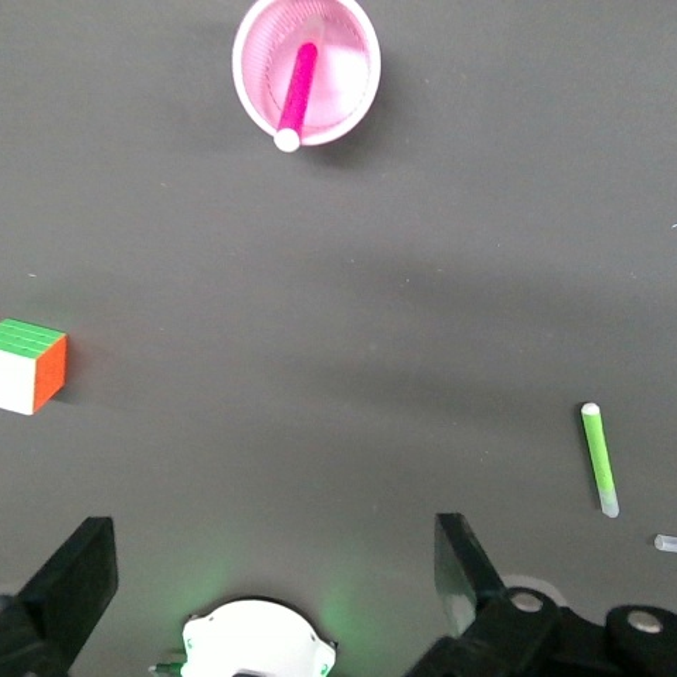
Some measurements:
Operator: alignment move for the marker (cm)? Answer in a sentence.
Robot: For the TCP to aim directly at the marker, the required in-plane correction is 0.1cm to the right and 20.4cm up.
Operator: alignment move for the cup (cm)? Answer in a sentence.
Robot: For the TCP to aim directly at the cup, the required in-plane correction is 3.3cm to the right and 26.2cm up.
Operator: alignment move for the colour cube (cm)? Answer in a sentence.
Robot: For the TCP to aim directly at the colour cube, the required in-plane correction is 25.1cm to the left and 1.4cm up.
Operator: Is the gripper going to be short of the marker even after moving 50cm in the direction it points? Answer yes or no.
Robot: No
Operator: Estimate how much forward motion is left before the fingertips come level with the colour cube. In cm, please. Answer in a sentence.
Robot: The approach depth from the fingertips to the colour cube is about 31.7cm.
